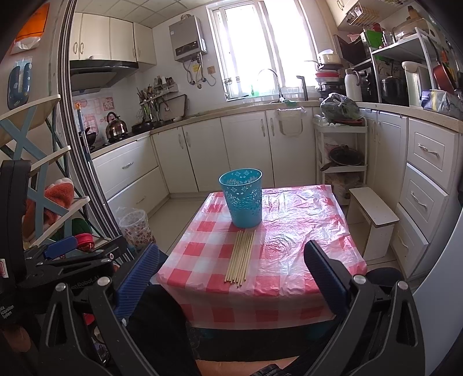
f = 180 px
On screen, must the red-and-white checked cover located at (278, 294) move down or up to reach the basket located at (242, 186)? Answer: up
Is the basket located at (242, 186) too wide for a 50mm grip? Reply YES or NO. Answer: YES.
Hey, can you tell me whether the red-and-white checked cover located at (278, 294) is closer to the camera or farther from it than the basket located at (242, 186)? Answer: closer
